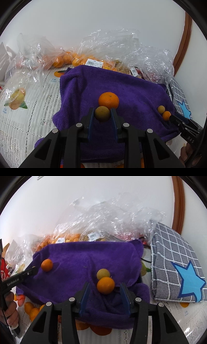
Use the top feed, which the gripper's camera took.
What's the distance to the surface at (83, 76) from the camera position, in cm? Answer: 19.6 centimeters
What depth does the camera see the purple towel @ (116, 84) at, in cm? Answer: 23.7 centimeters
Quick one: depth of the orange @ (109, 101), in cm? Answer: 14.8 centimeters
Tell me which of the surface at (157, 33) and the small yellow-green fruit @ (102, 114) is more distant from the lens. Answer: The surface at (157, 33)
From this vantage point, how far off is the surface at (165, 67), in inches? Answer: 10.5 inches
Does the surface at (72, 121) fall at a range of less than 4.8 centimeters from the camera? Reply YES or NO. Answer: NO
